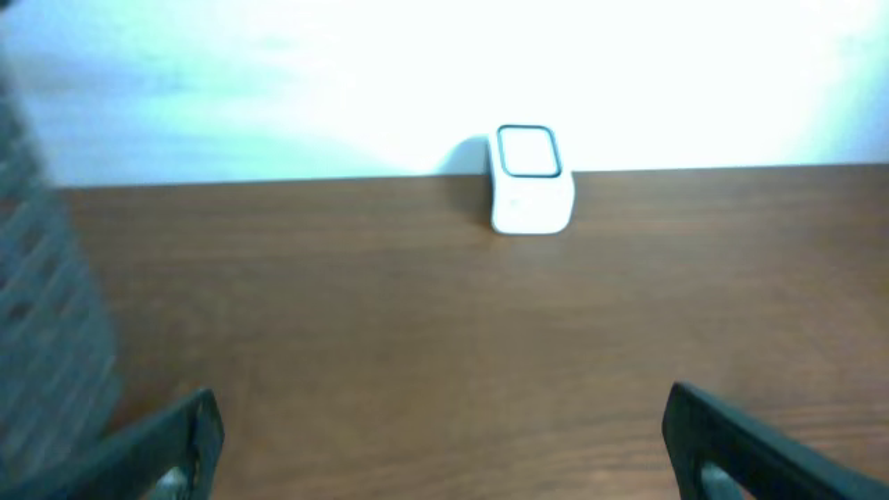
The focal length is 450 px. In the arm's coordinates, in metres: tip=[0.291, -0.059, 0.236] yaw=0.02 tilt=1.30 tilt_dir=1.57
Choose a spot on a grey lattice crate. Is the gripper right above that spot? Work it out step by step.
Grey lattice crate: pixel (60, 384)
Going straight down, the gripper lands: below the image
Error right in the image ≈ -0.225 m
Error up in the image ≈ 0.100 m
Image right, in the arm's axes = (cos(yaw), sin(yaw)) = (cos(0.02), sin(0.02)) = (1.000, 0.020)
Image up, in the arm's axes = (-sin(yaw), cos(yaw)) = (-0.020, 1.000)
Move = error right × image right + error up × image up = -0.225 × (1.000, 0.020) + 0.100 × (-0.020, 1.000) = (-0.227, 0.096) m
New position = tip + move = (0.291, -0.059) + (-0.227, 0.096) = (0.064, 0.037) m
Distance to move = √((-0.227)² + 0.096²) = 0.246 m
Lined up (within 0.02 m)? 0.246 ≥ 0.02, so no
